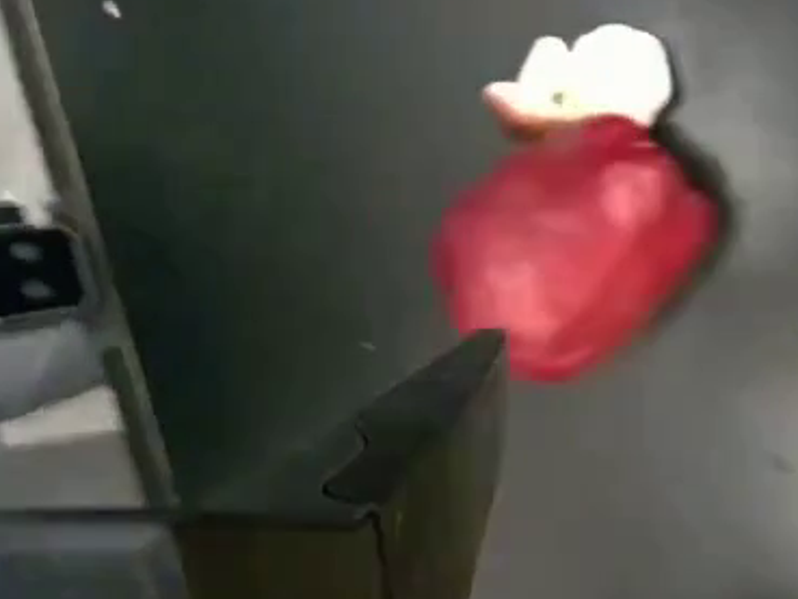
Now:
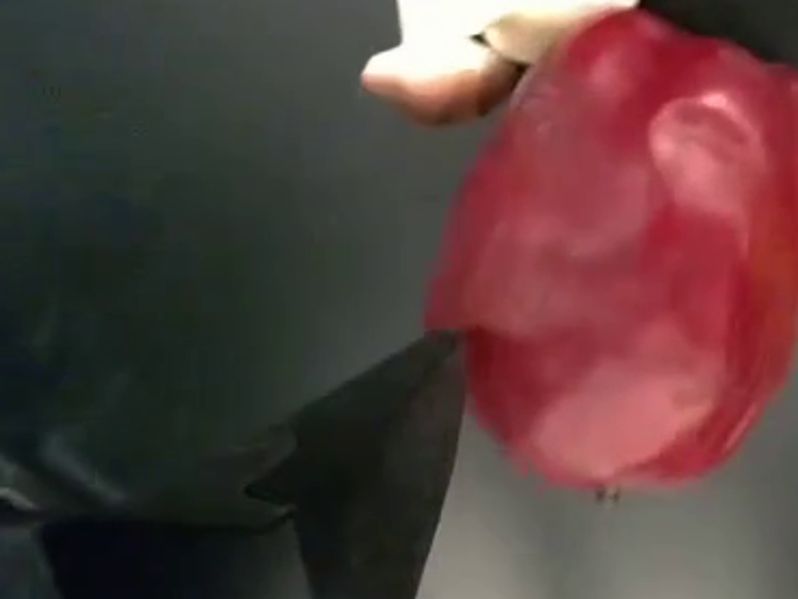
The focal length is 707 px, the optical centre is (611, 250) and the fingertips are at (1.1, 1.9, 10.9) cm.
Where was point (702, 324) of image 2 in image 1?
[582, 278]
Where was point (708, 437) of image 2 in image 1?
[554, 344]
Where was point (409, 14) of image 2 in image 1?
[529, 71]
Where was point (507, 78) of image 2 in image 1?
[556, 126]
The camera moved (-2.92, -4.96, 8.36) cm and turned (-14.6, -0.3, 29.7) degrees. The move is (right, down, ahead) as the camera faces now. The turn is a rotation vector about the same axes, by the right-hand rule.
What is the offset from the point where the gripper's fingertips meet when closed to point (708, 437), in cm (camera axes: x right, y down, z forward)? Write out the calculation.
Match in image 1: (554, 344)
Lens distortion: small
Corrected for the turn = (554, 344) rotated by (14.6, 0.3, -29.7) degrees = (566, 186)
Disparity in y = 186 − 437 = -251 px
Pixels from centre = 186 − 250 = -64 px
Depth = (focal length × move down − pixels from centre × move ahead) ÷ disparity = (707 × (-4.96) − (-64) × 8.36) ÷ (-251) = (-3506.72 − (-535.04)) ÷ (-251) = -2971.68 ÷ (-251) = 11.8 cm
Right of the camera = (x − centre x) × depth ÷ focal length = (708 − 611) × 11.8 ÷ 707 = 1.6 cm
Down from the camera = (y − centre y) × depth ÷ focal length = (437 − 250) × 11.8 ÷ 707 = 3.1 cm
From the fingertips = (right, down, depth) − fingertips = (1.6, 3.1, 11.8) − (1.1, 1.9, 10.9) = (0.5, 1.2, 0.9) cm
Between the fingers? maybe
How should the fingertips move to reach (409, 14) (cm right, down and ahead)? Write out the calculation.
Match in image 1: (529, 71)
Lens distortion: small
Corrected for the turn = (529, 71) rotated by (14.6, 0.3, -29.7) degrees = (391, -57)
Disparity in y = -57 − 14 = -71 px
Pixels from centre = -57 − 250 = -307 px
Depth = (focal length × move down − pixels from centre × move ahead) ÷ disparity = (707 × (-4.96) − (-307) × 8.36) ÷ (-71) = (-3506.72 − (-2566.52)) ÷ (-71) = -940.2 ÷ (-71) = 13.2 cm
Right of the camera = (x − centre x) × depth ÷ focal length = (409 − 611) × 13.2 ÷ 707 = -3.8 cm
Down from the camera = (y − centre y) × depth ÷ focal length = (14 − 250) × 13.2 ÷ 707 = -4.4 cm
From the fingertips = (right, down, depth) − fingertips = (-3.8, -4.4, 13.2) − (1.1, 1.9, 10.9) = (-4.9, -6.3, 2.3) cm
Between the fingers? no
